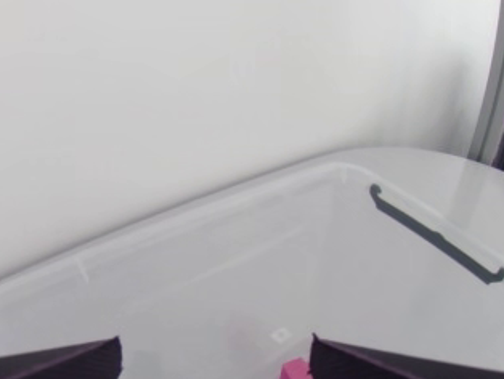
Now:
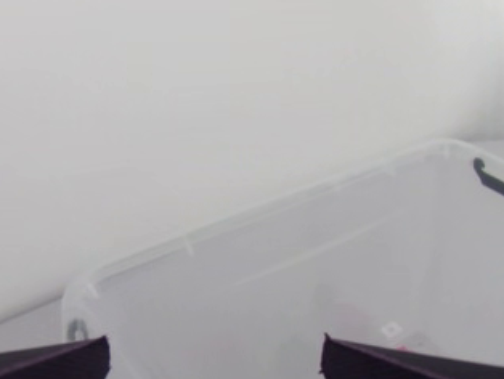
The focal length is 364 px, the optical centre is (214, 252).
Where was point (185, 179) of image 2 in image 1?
[79, 177]
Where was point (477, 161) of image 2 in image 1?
[374, 187]
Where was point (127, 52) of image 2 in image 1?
[33, 45]
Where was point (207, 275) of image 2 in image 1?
[104, 298]
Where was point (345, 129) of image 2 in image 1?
[243, 132]
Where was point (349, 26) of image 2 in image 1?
[260, 31]
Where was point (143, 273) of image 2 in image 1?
[42, 299]
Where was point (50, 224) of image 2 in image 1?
out of view
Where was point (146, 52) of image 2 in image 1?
[52, 46]
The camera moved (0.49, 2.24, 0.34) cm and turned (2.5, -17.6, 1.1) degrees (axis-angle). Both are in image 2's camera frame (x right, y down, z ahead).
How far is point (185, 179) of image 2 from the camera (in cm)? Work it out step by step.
Same point in image 1: (79, 177)
Lens distortion: too large to triangulate
Depth ≈ 46.6 cm
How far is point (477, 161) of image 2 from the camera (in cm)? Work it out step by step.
Same point in image 1: (374, 187)
Lens distortion: too large to triangulate
Depth ≈ 20.2 cm
